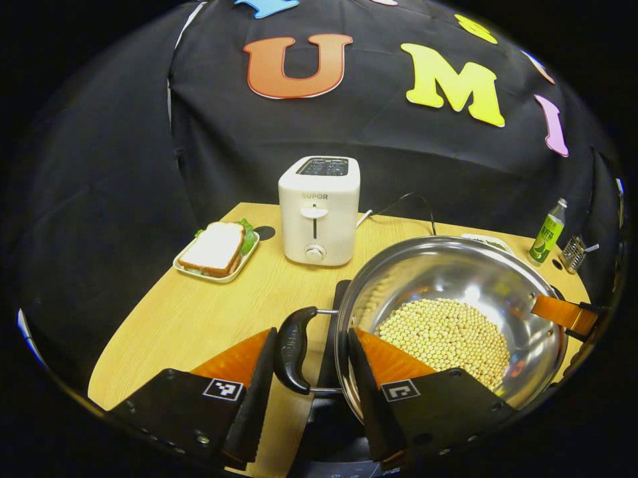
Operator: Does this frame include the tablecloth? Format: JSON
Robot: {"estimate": false}
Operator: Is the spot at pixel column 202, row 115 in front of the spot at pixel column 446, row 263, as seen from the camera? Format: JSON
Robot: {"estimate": false}
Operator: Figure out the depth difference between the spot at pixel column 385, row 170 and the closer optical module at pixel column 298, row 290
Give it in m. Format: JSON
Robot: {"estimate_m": null}
